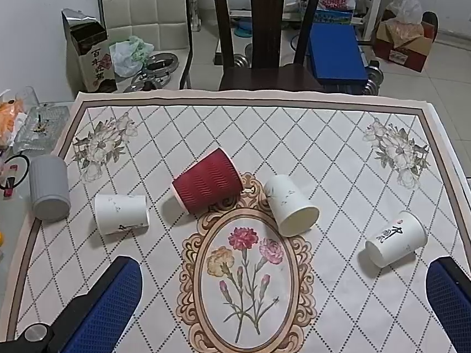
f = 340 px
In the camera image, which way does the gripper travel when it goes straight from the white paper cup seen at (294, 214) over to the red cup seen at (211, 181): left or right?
Left
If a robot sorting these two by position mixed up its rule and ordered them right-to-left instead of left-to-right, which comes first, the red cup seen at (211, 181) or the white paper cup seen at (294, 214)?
The white paper cup
